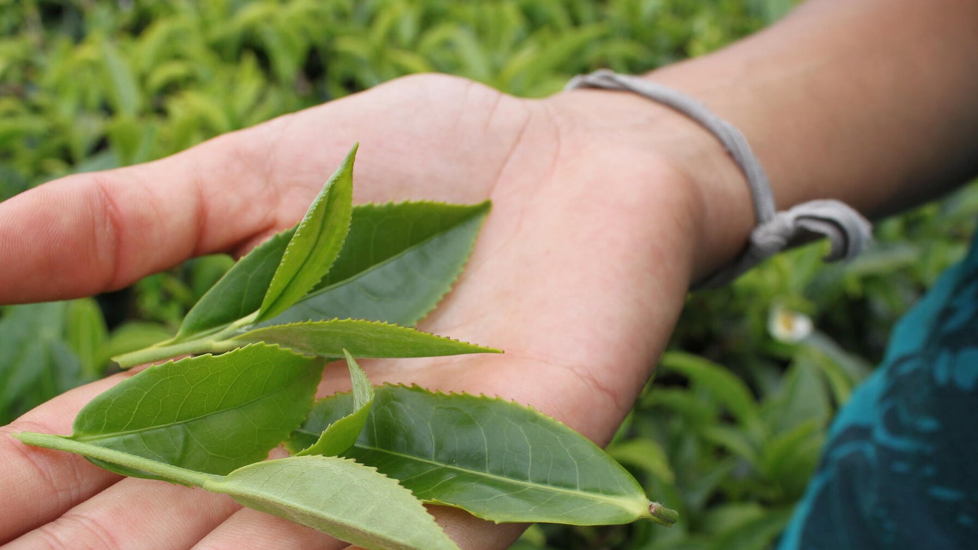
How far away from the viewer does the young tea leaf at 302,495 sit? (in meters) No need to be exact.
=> The camera is 0.19 m from the young tea leaf at 302,495.
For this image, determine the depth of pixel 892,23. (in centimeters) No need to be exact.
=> 30 cm from the camera.
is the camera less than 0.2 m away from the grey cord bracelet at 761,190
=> no
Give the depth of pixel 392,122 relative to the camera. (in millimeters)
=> Estimated at 269 mm.
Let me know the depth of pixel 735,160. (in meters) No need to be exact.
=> 0.28 m from the camera.
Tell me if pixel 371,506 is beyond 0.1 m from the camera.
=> yes
